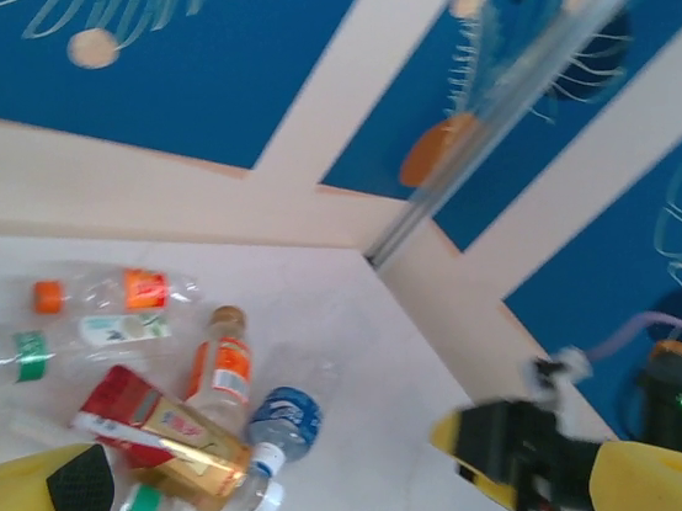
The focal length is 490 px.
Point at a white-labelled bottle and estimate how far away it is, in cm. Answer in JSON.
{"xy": [219, 389], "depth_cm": 43.6}
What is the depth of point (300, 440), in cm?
46.5
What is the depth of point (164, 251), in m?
0.615
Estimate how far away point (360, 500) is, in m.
0.523
